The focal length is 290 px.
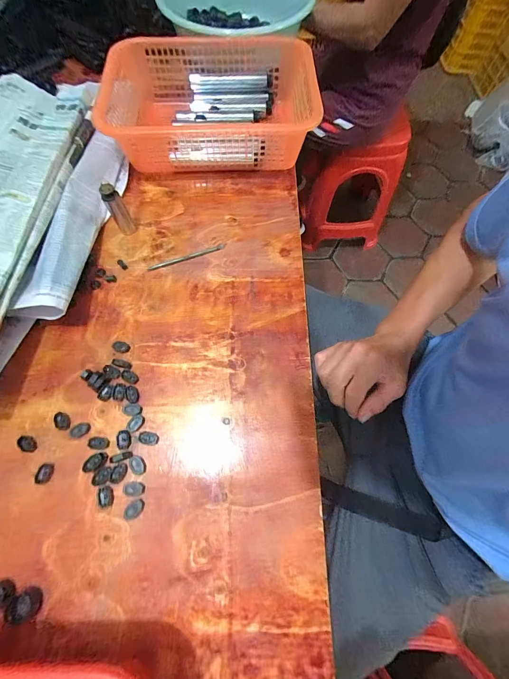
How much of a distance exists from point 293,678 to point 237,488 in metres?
0.165

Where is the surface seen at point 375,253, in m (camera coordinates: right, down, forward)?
(0.501, -0.354, 1.204)

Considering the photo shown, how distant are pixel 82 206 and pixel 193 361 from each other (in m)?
0.288

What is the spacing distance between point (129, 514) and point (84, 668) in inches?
4.44

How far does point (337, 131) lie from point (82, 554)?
3.241ft

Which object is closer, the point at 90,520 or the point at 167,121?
the point at 90,520

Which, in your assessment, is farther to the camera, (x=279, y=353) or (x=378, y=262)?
(x=378, y=262)

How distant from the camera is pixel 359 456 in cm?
45.4

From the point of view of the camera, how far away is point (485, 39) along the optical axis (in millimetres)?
1402

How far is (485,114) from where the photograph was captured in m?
1.347

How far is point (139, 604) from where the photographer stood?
11.25 inches

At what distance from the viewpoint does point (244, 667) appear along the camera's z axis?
270 mm

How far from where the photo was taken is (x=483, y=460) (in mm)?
265

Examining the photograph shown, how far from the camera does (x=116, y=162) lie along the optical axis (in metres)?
0.480

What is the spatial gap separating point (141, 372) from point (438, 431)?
0.354m

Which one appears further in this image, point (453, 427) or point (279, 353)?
point (279, 353)

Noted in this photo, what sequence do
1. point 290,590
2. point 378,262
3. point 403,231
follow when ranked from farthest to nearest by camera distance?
point 403,231 > point 378,262 > point 290,590

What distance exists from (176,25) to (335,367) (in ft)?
2.214

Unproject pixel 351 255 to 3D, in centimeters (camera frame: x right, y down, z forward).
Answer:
(40.1, -34.8, 121.1)

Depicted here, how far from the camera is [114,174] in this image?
0.476 metres

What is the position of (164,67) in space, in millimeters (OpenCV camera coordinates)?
(-160, -487, 522)

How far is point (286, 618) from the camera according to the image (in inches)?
11.13

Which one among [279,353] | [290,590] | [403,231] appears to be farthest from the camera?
[403,231]
